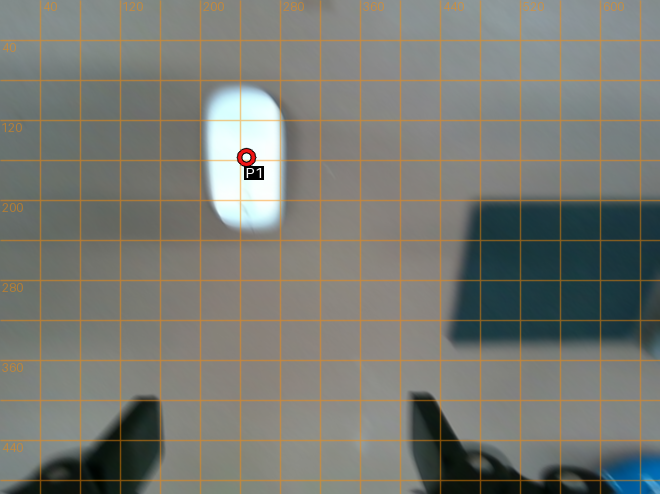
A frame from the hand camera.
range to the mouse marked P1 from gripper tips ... 9.1 in
